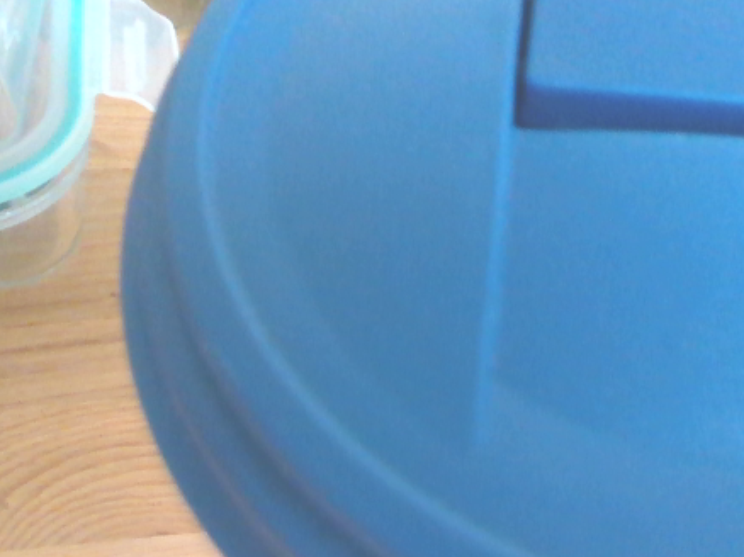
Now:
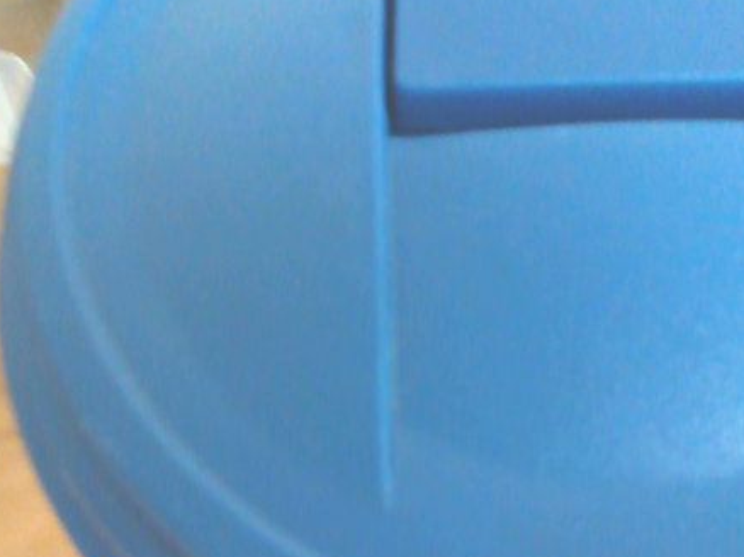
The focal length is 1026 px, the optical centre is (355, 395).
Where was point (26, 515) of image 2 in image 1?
[85, 417]
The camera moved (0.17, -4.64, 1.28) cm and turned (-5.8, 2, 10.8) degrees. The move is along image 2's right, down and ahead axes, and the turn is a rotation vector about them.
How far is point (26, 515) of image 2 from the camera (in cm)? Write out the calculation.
Same point in image 1: (85, 417)
Lens distortion: small
With the camera's turn undone = (85, 417) rotated by (5.8, -2, -10.8) degrees = (46, 368)
Parallax in y = 368 - 515 = -147 px
Pixels from centre = 368 - 395 = -27 px
Depth = (focal length * move down - pixels from centre * move ahead) / parallax = (1026 * (-4.64) - (-27) * 1.28) / (-147) = (-4760.64 - (-34.56)) / (-147) = -4726.08 / (-147) = 32.2 cm
